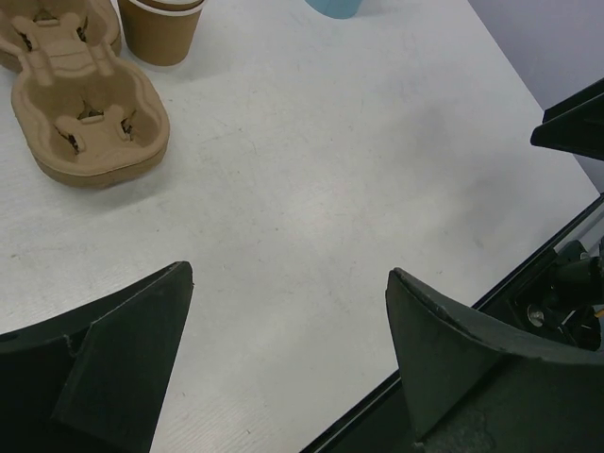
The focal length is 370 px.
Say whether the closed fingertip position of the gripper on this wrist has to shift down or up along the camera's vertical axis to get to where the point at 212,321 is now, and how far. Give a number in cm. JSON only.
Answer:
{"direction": "down", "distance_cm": 6.7}

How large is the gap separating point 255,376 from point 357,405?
0.361 ft

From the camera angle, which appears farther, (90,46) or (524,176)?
(524,176)

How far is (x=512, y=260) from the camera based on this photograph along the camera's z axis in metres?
0.52

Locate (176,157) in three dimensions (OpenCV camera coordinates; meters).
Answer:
(-0.127, -0.076, 0.381)

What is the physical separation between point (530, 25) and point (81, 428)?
878mm

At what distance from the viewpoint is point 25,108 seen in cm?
27.9

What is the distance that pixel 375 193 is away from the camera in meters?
0.46

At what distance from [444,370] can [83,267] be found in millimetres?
319

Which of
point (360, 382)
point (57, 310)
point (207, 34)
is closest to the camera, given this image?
point (57, 310)

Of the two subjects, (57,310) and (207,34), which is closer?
(57,310)

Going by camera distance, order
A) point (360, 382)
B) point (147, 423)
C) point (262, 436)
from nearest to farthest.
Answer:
point (147, 423)
point (262, 436)
point (360, 382)

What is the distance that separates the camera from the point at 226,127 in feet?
1.36

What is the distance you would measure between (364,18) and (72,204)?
0.49 metres

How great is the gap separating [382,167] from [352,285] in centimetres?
16.6

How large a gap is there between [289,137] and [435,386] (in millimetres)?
382

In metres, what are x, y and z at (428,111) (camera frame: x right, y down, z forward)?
(0.192, -0.177, 0.549)

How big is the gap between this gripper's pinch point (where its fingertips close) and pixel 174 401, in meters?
0.23

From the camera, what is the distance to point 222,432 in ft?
1.04

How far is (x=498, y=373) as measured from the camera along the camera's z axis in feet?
0.21

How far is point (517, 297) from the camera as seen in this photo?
48.8cm

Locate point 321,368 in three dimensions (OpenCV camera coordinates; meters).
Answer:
(0.021, 0.137, 0.368)

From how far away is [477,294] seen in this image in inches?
18.59

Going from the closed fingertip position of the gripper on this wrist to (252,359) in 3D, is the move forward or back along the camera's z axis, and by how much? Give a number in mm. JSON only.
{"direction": "forward", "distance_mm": 197}

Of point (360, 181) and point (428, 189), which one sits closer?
point (360, 181)

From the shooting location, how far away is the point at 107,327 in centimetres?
8.6

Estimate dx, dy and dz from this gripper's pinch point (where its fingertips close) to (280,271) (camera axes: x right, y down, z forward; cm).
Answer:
(-1.5, 2.5, 23.5)
